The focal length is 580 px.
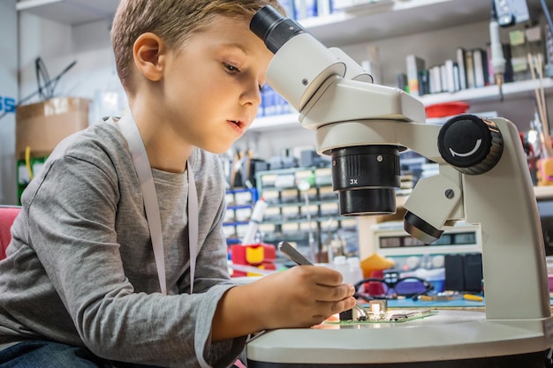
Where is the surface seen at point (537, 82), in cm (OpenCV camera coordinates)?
(101, -39, 227)

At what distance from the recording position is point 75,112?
2.97 m

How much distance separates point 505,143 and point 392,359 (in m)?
0.23

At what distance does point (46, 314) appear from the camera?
69cm

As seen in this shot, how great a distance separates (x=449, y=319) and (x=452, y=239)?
144 centimetres

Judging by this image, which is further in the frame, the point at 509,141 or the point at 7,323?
the point at 7,323

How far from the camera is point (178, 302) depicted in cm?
53

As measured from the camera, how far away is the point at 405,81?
2.59 metres

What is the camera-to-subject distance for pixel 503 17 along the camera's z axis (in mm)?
1961

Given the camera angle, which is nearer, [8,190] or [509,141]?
[509,141]

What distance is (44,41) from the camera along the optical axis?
3439 millimetres

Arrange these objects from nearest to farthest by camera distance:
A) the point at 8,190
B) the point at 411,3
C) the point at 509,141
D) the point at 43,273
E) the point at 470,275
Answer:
the point at 509,141 < the point at 43,273 < the point at 470,275 < the point at 411,3 < the point at 8,190

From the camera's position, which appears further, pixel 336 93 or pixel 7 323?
pixel 7 323

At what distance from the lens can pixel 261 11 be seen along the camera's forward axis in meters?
0.59

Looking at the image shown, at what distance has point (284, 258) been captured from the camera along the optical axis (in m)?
2.29

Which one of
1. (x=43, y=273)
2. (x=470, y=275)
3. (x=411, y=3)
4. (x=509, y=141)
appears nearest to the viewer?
(x=509, y=141)

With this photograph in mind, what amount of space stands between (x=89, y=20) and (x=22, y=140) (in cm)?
85

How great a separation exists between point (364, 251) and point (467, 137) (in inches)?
66.0

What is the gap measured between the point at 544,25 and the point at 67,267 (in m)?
2.44

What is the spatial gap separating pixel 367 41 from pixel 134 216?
7.65 ft

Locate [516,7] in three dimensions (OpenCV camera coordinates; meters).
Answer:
(0.80, -0.59, 1.95)

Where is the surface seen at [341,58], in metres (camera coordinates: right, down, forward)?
(0.07, -0.13, 0.59)

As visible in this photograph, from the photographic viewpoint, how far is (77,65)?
135 inches
